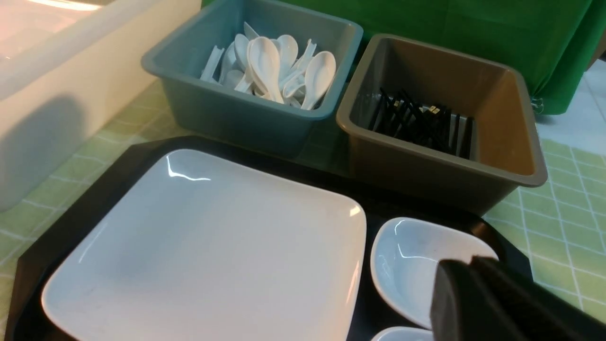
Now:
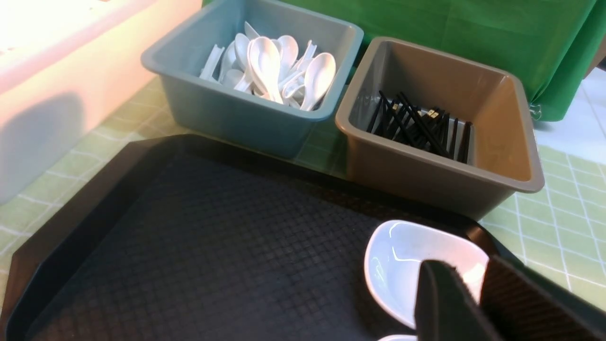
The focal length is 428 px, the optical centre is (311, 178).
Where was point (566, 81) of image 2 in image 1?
[568, 74]
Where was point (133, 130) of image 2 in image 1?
[135, 132]
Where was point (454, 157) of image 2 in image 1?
[457, 153]
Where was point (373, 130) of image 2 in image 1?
[374, 128]
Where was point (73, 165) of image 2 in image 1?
[76, 169]
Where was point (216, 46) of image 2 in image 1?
[215, 47]
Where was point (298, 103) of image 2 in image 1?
[299, 102]
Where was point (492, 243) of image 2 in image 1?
[497, 238]
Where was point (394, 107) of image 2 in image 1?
[395, 104]
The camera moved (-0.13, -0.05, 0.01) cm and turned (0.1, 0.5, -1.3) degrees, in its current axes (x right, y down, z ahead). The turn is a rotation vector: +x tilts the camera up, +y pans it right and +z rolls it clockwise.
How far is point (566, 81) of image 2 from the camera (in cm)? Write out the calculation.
Match in image 1: (568, 74)
Lens distortion: small
With the camera's turn undone = (568, 74) rotated by (-0.1, -0.5, 1.3) degrees = (565, 81)
Parallax in x = 565 - 566 = -1 px, too small to triangulate
Depth by eye: about 68.3 cm
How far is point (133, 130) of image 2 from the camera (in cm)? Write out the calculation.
Match in image 1: (135, 132)
Lens distortion: small
With the camera's turn undone = (135, 132) rotated by (-0.1, -0.5, 1.3) degrees = (132, 129)
Parallax in x = 132 - 133 = -1 px, too small to triangulate
Depth by eye: about 52.8 cm
